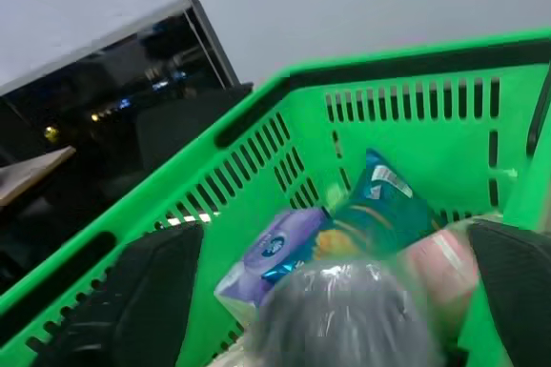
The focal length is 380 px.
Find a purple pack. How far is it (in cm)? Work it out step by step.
Location: (242, 290)
Endpoints: (229, 311), (301, 209)
Apparent span = √((301 - 229)² + (311 - 209)²) = 125 px
Physical span ≈ 9.8 cm
Distance = focal length · physical span / apparent span = 380 · 9.8 / 125 = 29.8 cm
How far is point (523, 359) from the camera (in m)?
0.076
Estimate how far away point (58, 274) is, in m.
0.226
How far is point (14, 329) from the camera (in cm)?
21.1
